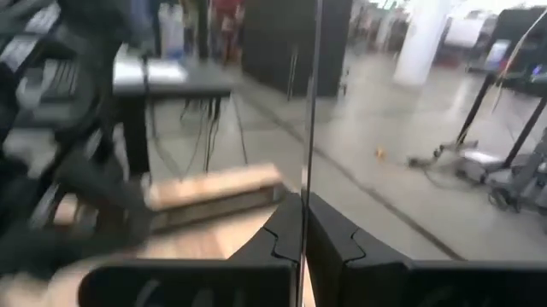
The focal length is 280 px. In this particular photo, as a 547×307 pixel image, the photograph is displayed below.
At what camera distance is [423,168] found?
285.8cm

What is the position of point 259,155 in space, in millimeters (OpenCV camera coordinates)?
(-147, 4, 2751)

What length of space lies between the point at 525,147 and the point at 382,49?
336.3cm

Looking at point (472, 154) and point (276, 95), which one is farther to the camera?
point (276, 95)

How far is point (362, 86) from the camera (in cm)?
528.6

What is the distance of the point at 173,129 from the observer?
2.856m

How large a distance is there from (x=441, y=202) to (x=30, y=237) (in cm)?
270.2

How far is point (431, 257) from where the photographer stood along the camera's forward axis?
178.2 cm

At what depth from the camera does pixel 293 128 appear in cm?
346.8

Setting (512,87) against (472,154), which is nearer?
(512,87)

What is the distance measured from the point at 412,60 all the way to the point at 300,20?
2.609m

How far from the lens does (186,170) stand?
2230mm

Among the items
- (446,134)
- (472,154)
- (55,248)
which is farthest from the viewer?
(446,134)

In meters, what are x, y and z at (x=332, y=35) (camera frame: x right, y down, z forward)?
(0.851, -1.747, 4.037)

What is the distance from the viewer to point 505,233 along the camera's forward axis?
2.081 meters

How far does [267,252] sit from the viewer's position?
0.061 m

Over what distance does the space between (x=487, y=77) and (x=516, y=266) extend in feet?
11.217

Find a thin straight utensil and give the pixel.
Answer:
(309,113)
